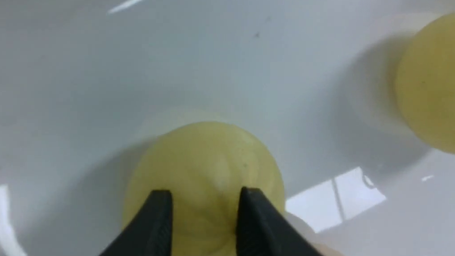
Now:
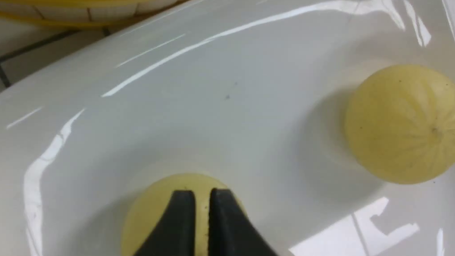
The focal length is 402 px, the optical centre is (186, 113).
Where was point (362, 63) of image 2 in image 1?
[422, 6]
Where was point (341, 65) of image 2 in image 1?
[398, 7]
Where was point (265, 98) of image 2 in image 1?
[305, 41]
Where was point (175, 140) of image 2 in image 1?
[191, 84]
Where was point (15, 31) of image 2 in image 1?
out of view
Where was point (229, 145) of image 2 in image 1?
[256, 96]
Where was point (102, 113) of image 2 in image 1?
[100, 42]
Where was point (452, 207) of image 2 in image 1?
out of view
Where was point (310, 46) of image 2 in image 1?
out of view
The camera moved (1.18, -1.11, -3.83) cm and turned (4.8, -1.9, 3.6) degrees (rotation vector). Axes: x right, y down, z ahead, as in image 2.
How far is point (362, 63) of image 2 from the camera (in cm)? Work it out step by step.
Match in image 1: (422, 6)
Lens distortion: small
With the camera's turn undone = (422, 6) rotated by (-4.8, 1.9, -3.6) degrees = (429, 25)
Parallax in x = 429 − 362 = 67 px
Pixels from centre = 429 − 186 = 243 px
Depth = (focal length × move right − pixels from centre × move ahead) / parallax = (402 × 1.18 − 243 × (-3.83)) / 67 = (474.36 − (-930.69)) / 67 = 1405.05 / 67 = 21.0 cm
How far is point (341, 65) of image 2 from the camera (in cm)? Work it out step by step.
Match in image 1: (398, 7)
Lens distortion: small
With the camera's turn undone = (398, 7) rotated by (-4.8, 1.9, -3.6) degrees = (405, 27)
Parallax in x = 405 − 341 = 64 px
Pixels from centre = 405 − 186 = 219 px
Depth = (focal length × move right − pixels from centre × move ahead) / parallax = (402 × 1.18 − 219 × (-3.83)) / 64 = (474.36 − (-838.77)) / 64 = 1313.13 / 64 = 20.5 cm
